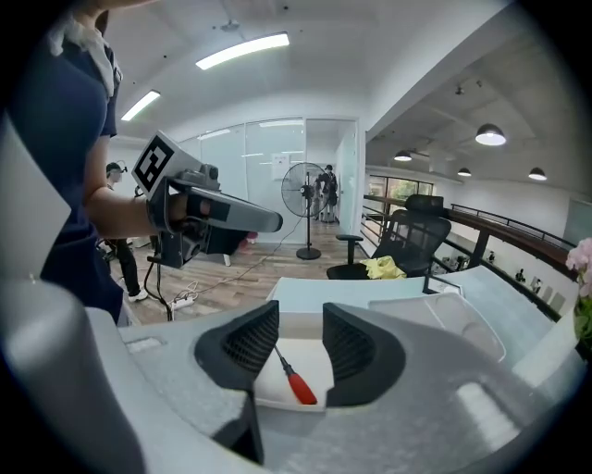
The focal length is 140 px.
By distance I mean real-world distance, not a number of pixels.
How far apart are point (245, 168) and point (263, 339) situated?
292.6 centimetres

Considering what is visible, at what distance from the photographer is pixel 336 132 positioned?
2614 millimetres

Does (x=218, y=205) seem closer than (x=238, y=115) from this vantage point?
Yes

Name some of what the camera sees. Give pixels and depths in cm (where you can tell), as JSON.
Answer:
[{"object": "shallow white plastic box", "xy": [314, 363], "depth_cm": 19.8}, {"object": "red-handled metal screwdriver", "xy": [294, 380]}]

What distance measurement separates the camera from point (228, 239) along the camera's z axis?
173 mm

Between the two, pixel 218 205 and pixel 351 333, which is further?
pixel 218 205

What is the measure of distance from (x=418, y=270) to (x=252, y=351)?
0.73m

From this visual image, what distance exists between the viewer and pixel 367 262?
3.648 ft

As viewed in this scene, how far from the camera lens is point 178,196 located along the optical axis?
4.92 inches

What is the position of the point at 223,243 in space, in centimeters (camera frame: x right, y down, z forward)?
(-10.4, 1.4, 17.8)

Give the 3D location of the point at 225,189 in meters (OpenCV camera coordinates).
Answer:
(-1.530, -0.910, 2.625)

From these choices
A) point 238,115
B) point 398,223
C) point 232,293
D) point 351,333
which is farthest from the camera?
point 238,115

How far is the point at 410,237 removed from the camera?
95.6 centimetres

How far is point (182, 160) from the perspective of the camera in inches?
4.79

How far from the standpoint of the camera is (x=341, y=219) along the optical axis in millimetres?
3456

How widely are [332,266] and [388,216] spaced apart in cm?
107.8

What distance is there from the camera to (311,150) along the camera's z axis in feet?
11.12

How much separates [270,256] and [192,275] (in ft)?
3.87
